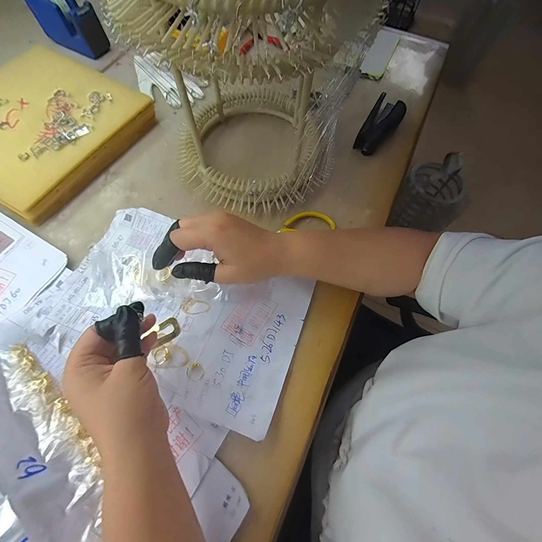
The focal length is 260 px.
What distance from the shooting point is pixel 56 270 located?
1.093ft

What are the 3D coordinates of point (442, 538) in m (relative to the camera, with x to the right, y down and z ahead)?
(0.113, 0.176, 0.171)

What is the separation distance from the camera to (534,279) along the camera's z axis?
21.6cm

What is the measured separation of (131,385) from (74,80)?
0.493 m

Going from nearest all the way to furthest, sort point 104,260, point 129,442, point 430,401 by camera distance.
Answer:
point 129,442
point 430,401
point 104,260

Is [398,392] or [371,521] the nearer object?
[371,521]

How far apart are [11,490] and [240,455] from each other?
0.188 m

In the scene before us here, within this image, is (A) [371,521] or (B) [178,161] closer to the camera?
(A) [371,521]

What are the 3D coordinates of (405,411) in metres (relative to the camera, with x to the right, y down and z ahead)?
(0.127, 0.133, 0.245)

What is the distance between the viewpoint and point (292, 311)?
324 mm

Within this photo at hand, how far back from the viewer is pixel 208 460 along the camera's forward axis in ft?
0.854

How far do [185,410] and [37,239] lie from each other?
11.82 inches

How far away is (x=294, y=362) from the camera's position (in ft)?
1.003

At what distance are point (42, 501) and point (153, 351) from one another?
0.466ft

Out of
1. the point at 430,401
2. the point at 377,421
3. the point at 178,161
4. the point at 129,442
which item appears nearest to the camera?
the point at 129,442

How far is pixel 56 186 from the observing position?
357mm

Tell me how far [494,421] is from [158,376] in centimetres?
30.7

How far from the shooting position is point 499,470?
0.575 ft

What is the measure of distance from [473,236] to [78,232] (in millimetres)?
504

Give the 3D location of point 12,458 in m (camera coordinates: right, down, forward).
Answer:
(-0.226, 0.163, 0.226)

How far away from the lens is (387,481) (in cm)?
21.6

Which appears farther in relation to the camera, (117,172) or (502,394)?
(117,172)

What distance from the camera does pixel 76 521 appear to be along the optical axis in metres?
0.220
